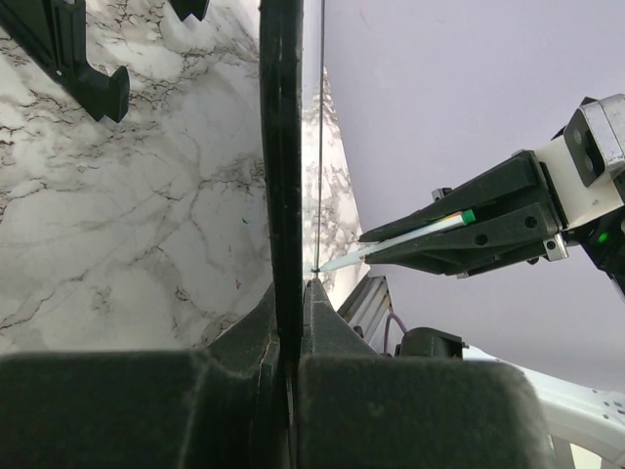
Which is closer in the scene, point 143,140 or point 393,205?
point 143,140

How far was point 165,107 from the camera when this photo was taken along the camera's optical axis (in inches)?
11.02

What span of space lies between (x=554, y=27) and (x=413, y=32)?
0.213 meters

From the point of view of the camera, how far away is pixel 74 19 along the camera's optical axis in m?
0.184

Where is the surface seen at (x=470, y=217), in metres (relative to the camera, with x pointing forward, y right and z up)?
(0.266, 0.108, 0.015)

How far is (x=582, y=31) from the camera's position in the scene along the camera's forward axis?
22.40 inches

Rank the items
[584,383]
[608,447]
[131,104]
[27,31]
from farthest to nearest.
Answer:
[584,383] → [608,447] → [131,104] → [27,31]

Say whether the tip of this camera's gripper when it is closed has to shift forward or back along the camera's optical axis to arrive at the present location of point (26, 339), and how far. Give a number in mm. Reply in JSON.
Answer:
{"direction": "forward", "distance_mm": 23}

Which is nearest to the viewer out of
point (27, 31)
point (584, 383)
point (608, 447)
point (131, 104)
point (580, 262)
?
point (27, 31)

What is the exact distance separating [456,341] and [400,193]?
0.338 metres

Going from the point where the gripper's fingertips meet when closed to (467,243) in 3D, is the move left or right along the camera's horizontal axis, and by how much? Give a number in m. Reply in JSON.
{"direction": "right", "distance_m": 0.111}

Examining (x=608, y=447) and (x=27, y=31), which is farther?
(x=608, y=447)

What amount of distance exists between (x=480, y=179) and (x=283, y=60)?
236 millimetres

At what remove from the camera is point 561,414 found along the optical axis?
0.376 m

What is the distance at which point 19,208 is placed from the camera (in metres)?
0.178

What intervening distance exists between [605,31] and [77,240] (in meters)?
0.729

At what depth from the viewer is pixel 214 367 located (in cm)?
4.0

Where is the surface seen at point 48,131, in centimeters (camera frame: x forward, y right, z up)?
(19.6, -13.9, 5.6)

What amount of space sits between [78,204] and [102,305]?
0.056 m

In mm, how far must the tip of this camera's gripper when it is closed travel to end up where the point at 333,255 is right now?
410

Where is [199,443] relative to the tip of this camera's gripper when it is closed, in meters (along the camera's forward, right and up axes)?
(-0.110, -0.006, -0.002)

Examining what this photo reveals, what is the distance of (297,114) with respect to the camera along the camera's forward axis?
6.8cm

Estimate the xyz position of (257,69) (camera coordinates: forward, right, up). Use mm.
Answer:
(423, -64, 188)

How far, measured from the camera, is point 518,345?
0.720 meters

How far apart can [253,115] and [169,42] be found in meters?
0.118

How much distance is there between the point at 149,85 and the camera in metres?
0.269

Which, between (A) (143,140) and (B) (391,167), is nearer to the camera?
(A) (143,140)
